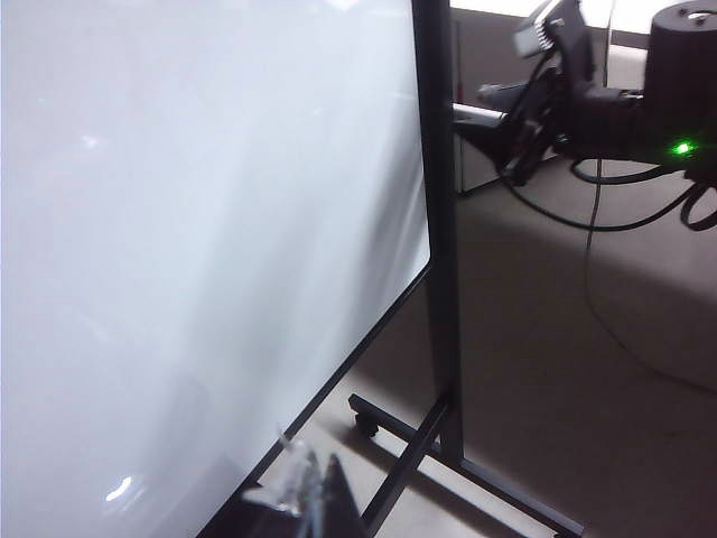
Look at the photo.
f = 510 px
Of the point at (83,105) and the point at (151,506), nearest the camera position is the point at (83,105).
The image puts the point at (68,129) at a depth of 23.7 cm.
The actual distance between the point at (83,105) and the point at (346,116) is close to 20.3 cm.
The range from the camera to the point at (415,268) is 59.4 cm.
